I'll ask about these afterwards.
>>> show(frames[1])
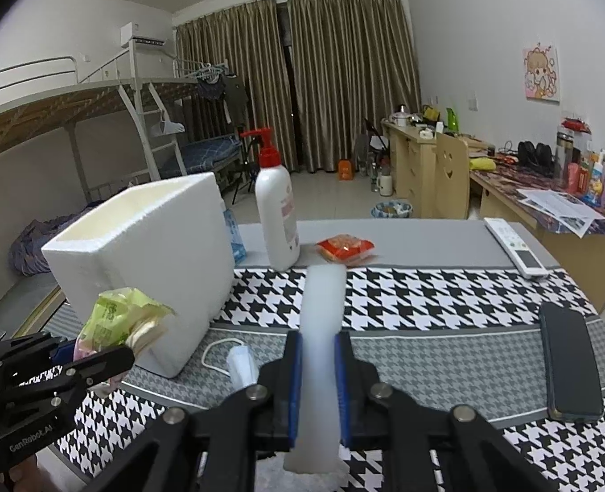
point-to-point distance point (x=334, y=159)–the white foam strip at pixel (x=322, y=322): 3698 millimeters
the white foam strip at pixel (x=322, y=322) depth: 121 millimeters
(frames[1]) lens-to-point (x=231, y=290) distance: 367 millimeters
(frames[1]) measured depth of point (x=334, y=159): 3589 millimeters
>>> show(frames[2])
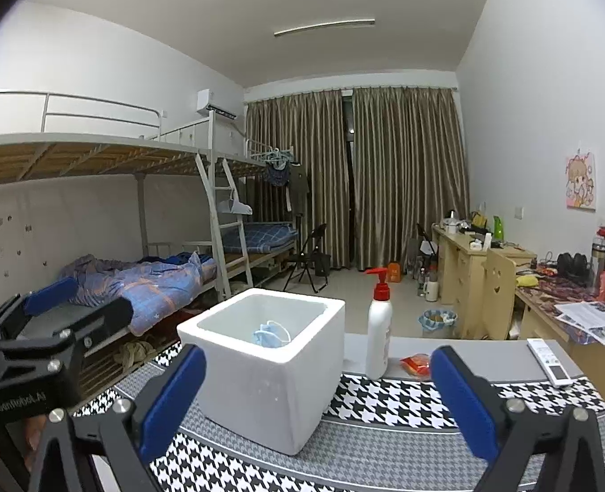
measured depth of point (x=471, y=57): 2228 millimeters
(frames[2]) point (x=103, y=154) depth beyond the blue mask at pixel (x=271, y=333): 976 millimeters
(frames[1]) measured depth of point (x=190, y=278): 267 millimeters
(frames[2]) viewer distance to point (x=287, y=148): 3976 millimeters
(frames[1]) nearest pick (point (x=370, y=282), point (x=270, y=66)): Point (x=370, y=282)
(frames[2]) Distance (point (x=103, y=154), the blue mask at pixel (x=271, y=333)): 1748 millimeters
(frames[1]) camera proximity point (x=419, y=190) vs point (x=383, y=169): Point (x=419, y=190)
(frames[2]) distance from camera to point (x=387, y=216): 3660 millimeters
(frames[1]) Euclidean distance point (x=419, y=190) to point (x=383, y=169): 1091 millimeters
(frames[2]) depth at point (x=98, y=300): 1383 millimeters
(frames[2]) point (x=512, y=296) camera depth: 832 millimeters
